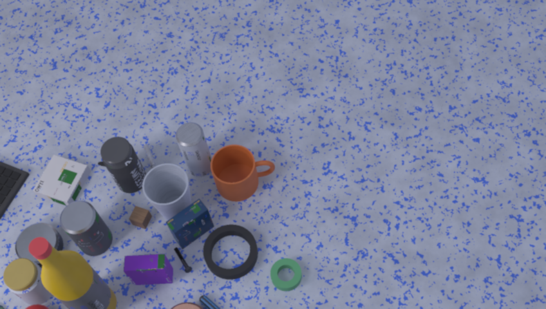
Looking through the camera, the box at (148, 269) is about 1.3 m away.
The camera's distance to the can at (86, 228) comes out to 1.3 m.
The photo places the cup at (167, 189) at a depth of 1.4 m.
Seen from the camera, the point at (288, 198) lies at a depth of 1.4 m.
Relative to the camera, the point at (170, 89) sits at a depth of 1.5 m.
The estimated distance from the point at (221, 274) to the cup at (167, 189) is 0.2 m.
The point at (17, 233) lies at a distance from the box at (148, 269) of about 0.3 m.
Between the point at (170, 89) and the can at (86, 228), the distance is 0.4 m.
